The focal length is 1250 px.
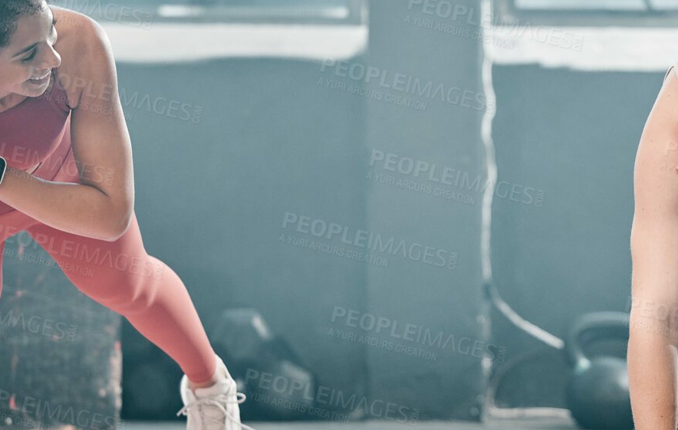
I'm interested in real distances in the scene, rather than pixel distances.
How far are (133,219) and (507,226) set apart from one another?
2.66m

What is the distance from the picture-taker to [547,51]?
16.7 ft

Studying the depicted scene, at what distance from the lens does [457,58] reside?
15.8 feet

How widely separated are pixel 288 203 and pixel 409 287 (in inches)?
24.3

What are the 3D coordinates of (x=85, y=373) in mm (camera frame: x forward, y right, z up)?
(4028, -809, -508)

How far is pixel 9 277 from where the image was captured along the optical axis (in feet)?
13.0

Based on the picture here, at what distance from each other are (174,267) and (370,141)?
924 mm

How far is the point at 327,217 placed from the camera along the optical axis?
16.5 feet

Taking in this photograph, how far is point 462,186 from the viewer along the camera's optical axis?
480 centimetres

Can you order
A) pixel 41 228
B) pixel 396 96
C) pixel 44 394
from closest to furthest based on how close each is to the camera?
pixel 41 228, pixel 44 394, pixel 396 96

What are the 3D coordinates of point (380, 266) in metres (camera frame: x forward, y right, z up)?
(4.87, 0.16, -0.20)

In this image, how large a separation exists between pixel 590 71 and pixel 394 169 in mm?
937

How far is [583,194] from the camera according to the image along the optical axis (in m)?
5.05

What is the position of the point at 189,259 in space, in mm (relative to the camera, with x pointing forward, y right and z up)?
(5048, -600, -179)

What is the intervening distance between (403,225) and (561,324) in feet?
2.59

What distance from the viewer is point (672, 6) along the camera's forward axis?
5.17 m

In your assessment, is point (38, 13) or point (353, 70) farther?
point (353, 70)

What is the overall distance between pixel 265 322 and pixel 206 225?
46 cm

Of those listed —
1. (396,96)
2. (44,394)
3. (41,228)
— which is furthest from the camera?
(396,96)

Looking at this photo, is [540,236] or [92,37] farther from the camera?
[540,236]

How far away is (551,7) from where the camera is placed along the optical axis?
5.18 m

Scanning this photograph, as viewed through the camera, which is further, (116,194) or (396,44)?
(396,44)

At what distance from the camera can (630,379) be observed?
6.81 feet
